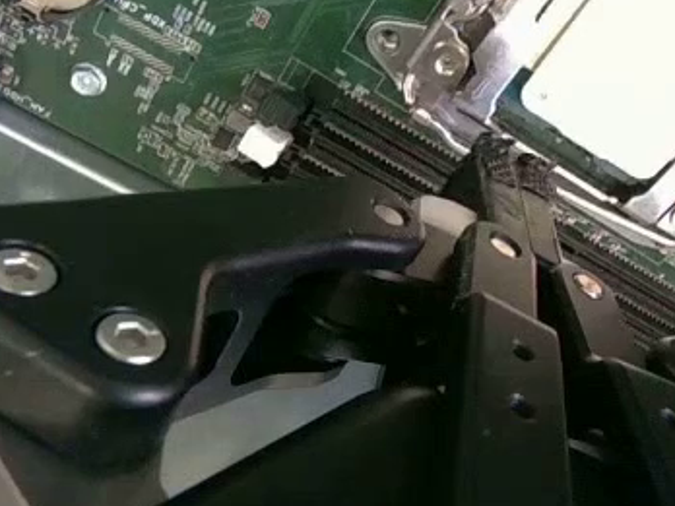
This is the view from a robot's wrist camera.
Guess how far point <400, 126> is from the lens. Give it in millimeters. Answer in JSON.
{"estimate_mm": 177}
does the camera sit more than 170 mm from point <470, 303>
Answer in JSON.
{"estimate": false}
distance from camera to point <646, 216>? Give it in millimeters. Answer in JSON.
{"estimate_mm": 175}
